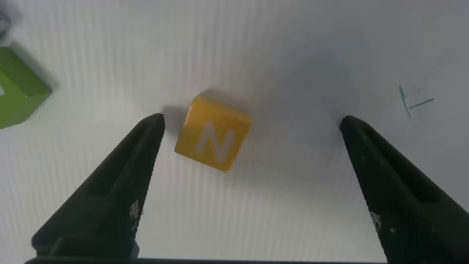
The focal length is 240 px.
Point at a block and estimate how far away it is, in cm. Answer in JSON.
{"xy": [217, 125], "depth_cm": 11.2}
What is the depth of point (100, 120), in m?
0.132
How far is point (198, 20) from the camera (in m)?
0.112
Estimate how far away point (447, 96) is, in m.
0.115
